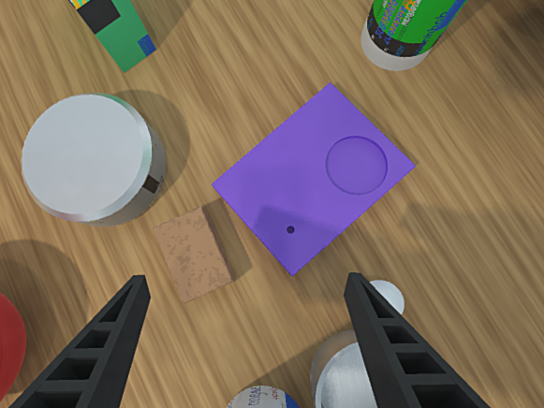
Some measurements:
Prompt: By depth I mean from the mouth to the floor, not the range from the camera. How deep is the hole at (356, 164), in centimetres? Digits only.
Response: 0.4

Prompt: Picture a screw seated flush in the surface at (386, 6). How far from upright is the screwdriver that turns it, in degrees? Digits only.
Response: 90

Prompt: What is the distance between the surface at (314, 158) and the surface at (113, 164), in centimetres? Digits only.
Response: 12.7

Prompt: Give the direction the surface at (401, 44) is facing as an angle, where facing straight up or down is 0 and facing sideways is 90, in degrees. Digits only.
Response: 90

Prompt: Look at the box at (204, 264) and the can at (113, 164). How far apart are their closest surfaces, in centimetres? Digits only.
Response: 1.8

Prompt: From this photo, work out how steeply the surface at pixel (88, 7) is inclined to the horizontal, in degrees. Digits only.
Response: 89

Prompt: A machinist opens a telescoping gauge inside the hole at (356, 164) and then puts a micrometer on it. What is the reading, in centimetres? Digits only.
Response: 4.0

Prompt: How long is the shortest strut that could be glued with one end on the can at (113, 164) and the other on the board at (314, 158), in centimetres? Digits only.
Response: 3.5

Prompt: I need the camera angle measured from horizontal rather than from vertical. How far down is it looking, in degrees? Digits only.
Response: 79

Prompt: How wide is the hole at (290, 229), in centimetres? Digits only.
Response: 0.5

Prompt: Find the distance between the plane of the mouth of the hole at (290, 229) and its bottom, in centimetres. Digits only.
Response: 0.7

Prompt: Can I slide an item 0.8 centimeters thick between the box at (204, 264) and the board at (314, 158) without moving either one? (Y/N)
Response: Y

